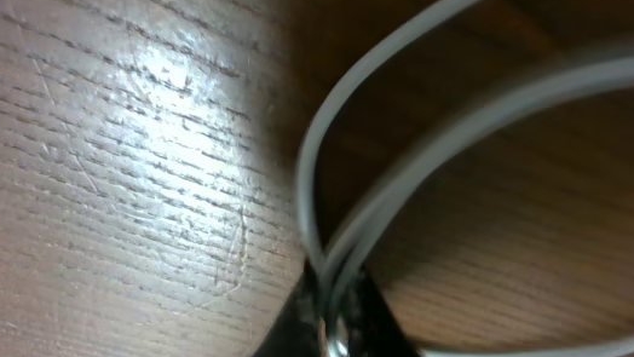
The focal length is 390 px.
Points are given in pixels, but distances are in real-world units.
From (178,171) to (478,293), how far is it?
7.5 centimetres

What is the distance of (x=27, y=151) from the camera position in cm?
7.6

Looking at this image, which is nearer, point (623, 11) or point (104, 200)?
point (623, 11)

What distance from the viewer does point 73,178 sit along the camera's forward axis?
79mm

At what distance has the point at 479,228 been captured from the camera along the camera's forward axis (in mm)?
85

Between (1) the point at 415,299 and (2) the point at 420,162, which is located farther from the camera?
(1) the point at 415,299

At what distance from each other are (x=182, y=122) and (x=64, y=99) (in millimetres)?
21

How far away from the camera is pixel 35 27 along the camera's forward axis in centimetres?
6.3

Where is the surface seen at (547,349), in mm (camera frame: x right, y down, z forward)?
(64, 47, 108)

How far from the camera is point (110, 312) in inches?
4.04

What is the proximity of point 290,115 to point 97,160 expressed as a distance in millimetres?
39

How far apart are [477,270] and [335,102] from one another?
53 millimetres

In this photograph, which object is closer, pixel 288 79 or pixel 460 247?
pixel 288 79

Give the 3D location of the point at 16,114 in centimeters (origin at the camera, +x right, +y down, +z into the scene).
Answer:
(-5.5, -1.2, 7.2)

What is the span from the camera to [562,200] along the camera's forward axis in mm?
80

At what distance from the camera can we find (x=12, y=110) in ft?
0.234

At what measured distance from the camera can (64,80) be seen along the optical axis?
68 mm

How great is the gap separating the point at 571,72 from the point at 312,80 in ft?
0.146

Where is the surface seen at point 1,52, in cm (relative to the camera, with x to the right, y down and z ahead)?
(-5.2, -2.1, 6.5)

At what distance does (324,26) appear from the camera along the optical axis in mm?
62
